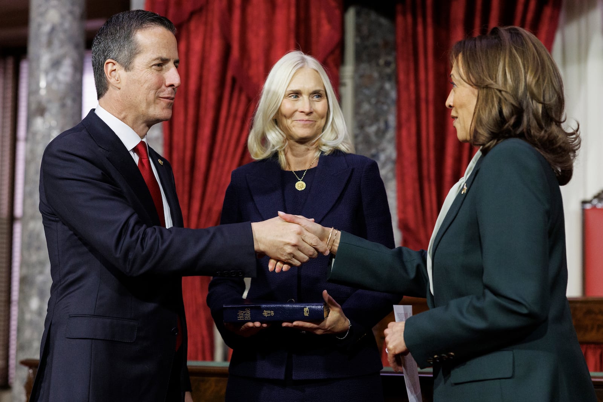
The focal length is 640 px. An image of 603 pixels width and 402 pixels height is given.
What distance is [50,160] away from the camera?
74.3 inches

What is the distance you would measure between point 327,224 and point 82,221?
88 centimetres

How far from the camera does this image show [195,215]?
4840mm

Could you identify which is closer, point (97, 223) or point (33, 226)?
point (97, 223)

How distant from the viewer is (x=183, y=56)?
16.2ft

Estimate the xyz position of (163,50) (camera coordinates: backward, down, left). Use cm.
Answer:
(-220, -52, 47)

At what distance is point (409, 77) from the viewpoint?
16.0 feet

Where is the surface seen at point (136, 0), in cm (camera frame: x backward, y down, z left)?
(-497, -155, 128)

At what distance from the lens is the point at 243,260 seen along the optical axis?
1.89m

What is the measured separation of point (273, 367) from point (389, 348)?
63 cm

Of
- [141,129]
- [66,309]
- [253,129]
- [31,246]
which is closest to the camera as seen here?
[66,309]

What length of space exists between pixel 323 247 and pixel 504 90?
0.77m

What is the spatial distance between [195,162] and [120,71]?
2816 mm

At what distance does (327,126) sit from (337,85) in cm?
208

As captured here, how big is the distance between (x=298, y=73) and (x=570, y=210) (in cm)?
306

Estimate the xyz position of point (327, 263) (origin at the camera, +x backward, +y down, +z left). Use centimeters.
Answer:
(-234, 23, -9)

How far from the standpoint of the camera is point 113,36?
2156 mm

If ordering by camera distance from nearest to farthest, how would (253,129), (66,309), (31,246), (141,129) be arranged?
(66,309) → (141,129) → (253,129) → (31,246)

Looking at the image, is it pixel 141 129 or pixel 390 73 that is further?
pixel 390 73

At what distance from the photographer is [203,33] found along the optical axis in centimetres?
494

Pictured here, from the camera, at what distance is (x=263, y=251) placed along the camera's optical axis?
6.58ft

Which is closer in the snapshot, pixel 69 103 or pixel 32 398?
pixel 32 398

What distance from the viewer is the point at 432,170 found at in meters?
4.76
